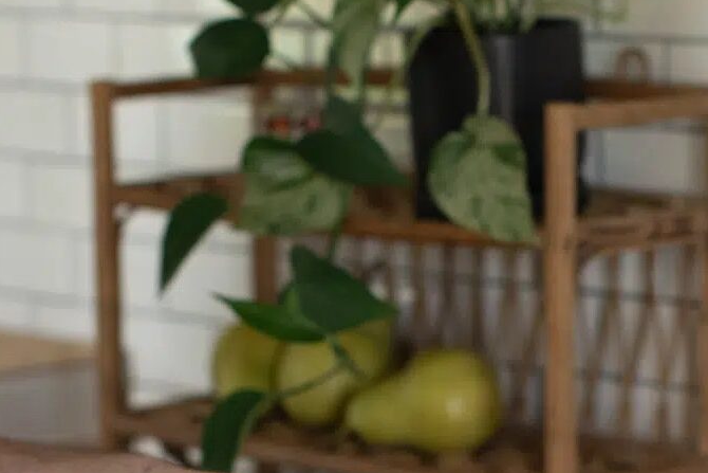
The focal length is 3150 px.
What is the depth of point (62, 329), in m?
2.769
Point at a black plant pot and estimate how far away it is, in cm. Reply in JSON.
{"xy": [513, 93], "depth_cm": 202.2}
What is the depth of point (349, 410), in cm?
218.8
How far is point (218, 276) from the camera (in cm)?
253.5
